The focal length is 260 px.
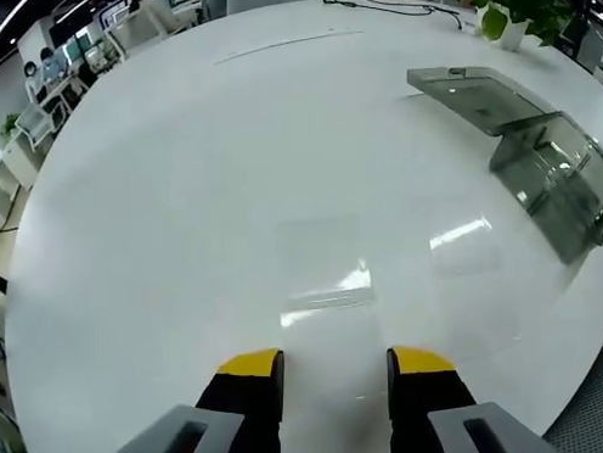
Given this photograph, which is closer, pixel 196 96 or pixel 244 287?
pixel 244 287

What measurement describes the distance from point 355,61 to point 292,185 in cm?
23.7

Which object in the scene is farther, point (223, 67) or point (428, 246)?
point (223, 67)

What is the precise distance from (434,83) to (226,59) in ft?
1.086

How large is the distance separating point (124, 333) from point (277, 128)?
0.674 feet

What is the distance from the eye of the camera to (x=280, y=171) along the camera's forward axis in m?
0.189

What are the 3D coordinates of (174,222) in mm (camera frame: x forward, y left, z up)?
(177, 96, 4)

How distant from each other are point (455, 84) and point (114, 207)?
0.358 metres

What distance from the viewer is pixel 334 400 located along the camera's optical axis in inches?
4.17

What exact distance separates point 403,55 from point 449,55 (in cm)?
10.5

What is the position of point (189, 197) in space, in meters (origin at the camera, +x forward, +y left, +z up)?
(0.187, 0.089, 0.023)

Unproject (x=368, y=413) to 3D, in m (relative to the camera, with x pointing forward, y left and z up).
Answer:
(0.099, -0.031, -0.093)

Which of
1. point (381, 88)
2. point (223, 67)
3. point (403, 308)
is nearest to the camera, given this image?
point (403, 308)

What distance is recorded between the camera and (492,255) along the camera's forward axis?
0.132 metres

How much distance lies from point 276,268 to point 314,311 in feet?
0.110

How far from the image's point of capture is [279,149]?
203mm

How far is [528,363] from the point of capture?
9.1cm

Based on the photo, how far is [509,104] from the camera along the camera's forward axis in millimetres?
185

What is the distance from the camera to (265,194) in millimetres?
179

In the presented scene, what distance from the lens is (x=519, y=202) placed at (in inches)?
5.87

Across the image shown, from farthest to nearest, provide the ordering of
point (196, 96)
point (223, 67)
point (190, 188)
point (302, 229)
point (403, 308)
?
point (223, 67) → point (196, 96) → point (190, 188) → point (302, 229) → point (403, 308)

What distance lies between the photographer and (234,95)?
0.877 feet
